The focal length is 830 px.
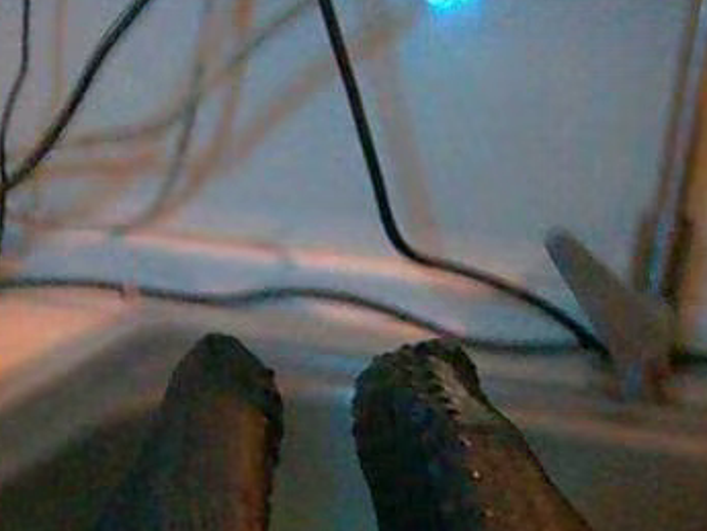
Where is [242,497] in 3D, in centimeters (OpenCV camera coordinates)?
(-0.9, 2.0, 6.7)

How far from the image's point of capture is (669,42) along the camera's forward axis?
0.43 m

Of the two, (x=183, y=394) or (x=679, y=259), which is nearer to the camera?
(x=183, y=394)

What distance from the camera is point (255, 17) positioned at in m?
0.48

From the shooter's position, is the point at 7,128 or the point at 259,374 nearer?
the point at 259,374

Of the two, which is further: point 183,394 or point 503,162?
point 503,162

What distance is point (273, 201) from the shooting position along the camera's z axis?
50.7 cm

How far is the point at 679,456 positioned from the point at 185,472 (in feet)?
1.18

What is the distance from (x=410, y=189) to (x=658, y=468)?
0.20 m

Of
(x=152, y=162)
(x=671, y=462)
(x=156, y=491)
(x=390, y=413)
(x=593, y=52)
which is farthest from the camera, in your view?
(x=152, y=162)

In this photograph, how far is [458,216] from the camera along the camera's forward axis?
0.48 m

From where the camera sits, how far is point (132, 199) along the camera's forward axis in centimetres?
53.0

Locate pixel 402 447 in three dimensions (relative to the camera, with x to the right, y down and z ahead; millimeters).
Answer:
(5, 18, 81)

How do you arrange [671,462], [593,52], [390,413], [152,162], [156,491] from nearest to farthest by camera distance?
[156,491] < [390,413] < [671,462] < [593,52] < [152,162]

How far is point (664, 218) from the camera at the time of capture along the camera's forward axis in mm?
404

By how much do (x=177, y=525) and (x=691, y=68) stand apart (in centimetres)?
37.9

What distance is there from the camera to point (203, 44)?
19.18 inches

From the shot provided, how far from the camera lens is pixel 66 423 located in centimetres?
34.0

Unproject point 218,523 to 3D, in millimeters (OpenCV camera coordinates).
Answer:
(-11, 21, 63)

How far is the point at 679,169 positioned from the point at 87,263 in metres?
0.35

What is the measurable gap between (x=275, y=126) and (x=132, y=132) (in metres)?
0.10

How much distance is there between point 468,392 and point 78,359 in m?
0.36

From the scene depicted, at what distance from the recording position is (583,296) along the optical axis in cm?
39.0
